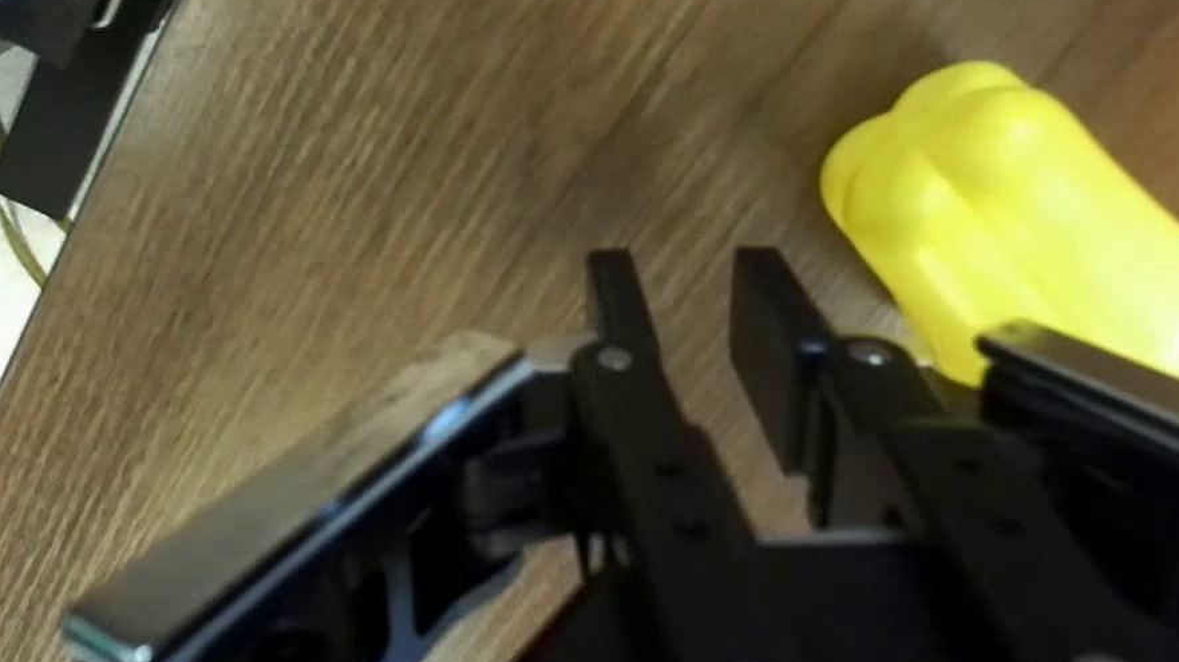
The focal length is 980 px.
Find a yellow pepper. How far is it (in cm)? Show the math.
Location: (1007, 230)
Edge pixels: (929, 346), (1113, 159)
Apparent size = √((1113 - 929)² + (346 - 159)²) = 262 px
Physical size ≈ 4.2 cm
Depth = focal length · physical size / apparent size = 980 · 4.2 / 262 = 15.7 cm
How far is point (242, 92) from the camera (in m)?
0.180
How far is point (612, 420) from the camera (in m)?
0.107
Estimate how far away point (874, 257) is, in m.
0.173
